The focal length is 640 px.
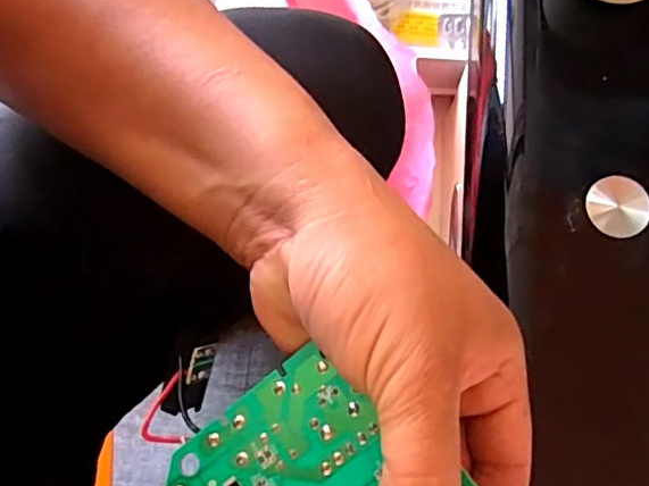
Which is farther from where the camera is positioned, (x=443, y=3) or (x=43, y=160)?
(x=443, y=3)

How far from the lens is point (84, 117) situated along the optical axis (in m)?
0.251

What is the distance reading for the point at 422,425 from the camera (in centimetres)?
17.9

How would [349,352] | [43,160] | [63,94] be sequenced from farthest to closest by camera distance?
[43,160] → [63,94] → [349,352]

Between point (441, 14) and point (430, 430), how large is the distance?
1.797 feet

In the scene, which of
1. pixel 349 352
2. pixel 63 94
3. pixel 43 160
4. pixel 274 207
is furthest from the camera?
pixel 43 160

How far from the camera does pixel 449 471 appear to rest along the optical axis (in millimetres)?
180

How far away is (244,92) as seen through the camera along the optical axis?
0.217 meters

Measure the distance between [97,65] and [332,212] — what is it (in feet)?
0.363

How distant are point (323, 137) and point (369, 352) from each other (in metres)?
0.072

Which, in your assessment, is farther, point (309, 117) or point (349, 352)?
point (309, 117)

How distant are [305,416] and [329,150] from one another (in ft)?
0.295

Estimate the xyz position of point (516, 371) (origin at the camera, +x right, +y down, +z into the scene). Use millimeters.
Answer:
(67, 45, 221)

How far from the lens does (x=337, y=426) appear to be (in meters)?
0.215

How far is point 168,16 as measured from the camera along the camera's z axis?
0.233m

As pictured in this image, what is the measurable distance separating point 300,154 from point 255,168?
0.017m

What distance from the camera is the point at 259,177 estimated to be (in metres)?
0.211

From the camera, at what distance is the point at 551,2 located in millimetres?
400

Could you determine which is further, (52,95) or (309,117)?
(52,95)

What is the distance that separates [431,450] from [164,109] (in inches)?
5.78

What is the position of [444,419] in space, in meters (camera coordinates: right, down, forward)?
(0.034, 0.050, 0.182)

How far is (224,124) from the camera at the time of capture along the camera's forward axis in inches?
8.57

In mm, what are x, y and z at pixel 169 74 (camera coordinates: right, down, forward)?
(-54, -60, 226)
